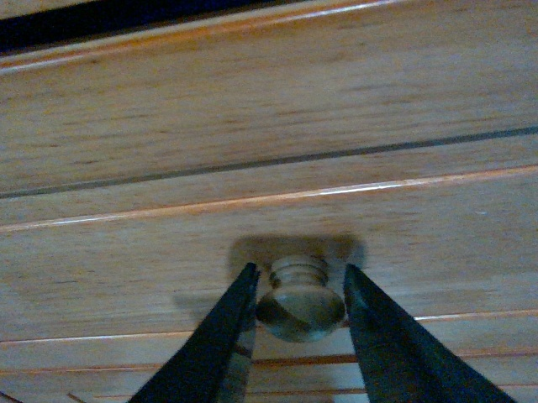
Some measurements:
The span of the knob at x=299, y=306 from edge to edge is 0.022 meters.
